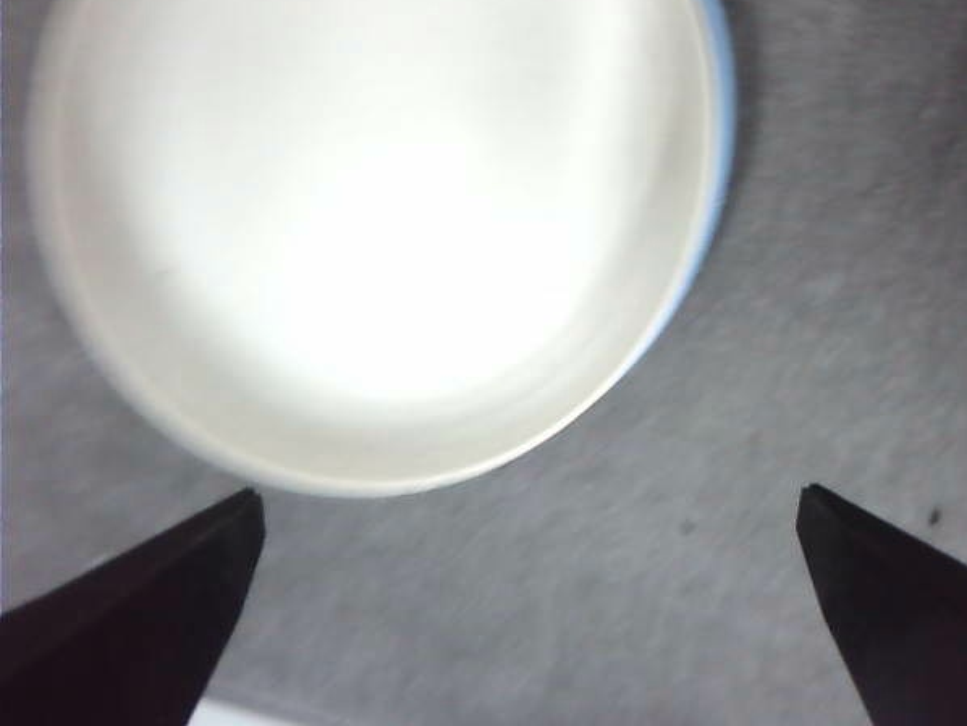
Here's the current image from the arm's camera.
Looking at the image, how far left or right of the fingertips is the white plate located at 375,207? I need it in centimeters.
left: 5.2 cm
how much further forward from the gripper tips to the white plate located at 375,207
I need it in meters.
0.138 m
